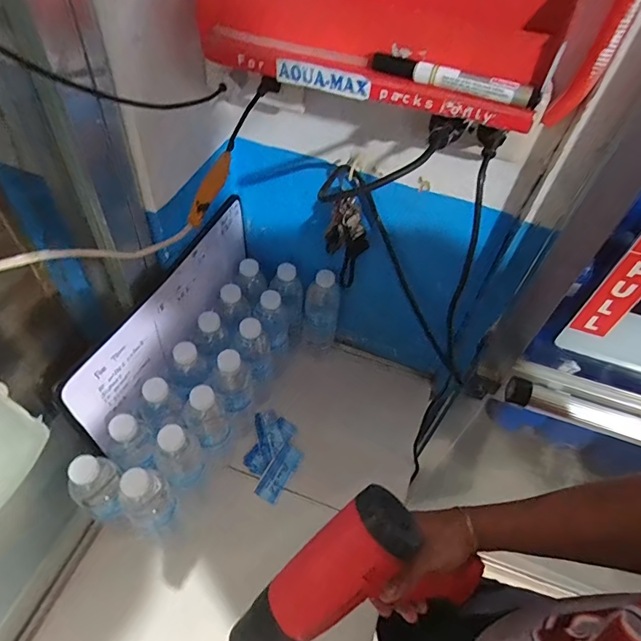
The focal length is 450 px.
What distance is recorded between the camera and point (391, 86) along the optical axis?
387mm

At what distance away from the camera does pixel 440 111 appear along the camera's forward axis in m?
0.39

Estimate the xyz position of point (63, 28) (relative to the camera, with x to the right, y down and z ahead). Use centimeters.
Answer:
(-19.9, -22.7, 34.9)

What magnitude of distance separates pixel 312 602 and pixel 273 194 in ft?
1.79

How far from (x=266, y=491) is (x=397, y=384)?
0.34m

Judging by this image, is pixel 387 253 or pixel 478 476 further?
pixel 478 476

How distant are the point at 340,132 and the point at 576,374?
542mm

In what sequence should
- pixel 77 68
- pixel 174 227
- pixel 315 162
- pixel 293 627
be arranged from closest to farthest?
pixel 77 68 < pixel 293 627 < pixel 174 227 < pixel 315 162

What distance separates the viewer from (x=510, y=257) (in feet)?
2.02

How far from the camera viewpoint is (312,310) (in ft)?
2.68

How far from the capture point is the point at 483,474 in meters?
1.75

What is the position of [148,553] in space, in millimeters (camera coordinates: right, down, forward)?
(-248, 335, 648)

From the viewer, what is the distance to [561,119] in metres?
0.48

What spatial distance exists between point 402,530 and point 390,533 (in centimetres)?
1.6

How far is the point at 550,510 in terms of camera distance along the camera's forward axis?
474 mm

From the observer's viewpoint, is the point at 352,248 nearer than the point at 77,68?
No

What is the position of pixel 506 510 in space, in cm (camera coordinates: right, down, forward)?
(20.3, 20.7, 49.3)

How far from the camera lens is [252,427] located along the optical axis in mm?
791

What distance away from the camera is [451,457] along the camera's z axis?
1.71m

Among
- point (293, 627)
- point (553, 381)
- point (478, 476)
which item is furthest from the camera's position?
point (478, 476)

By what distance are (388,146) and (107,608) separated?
28.47 inches

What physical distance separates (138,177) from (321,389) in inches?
23.11

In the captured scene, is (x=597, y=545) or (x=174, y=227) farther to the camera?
(x=174, y=227)
